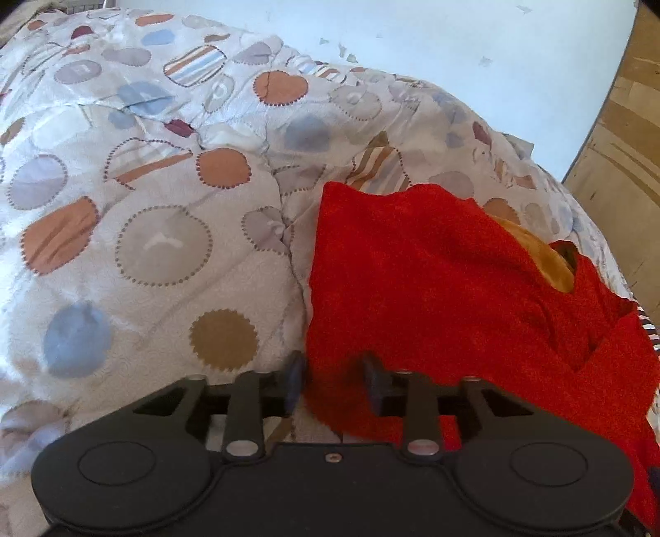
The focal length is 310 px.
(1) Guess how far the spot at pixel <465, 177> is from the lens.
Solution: Depth: 33.7 cm.
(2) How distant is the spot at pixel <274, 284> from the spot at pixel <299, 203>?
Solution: Around 8.5 cm, point to point.
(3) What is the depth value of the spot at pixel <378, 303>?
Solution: Roughly 17.3 cm.
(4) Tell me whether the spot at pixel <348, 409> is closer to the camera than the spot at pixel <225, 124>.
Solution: yes
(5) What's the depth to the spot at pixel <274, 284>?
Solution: Roughly 19.4 cm.
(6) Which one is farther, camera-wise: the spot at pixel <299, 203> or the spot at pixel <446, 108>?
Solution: The spot at pixel <446, 108> lies farther out.
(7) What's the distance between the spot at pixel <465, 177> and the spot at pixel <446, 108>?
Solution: About 12.4 cm.
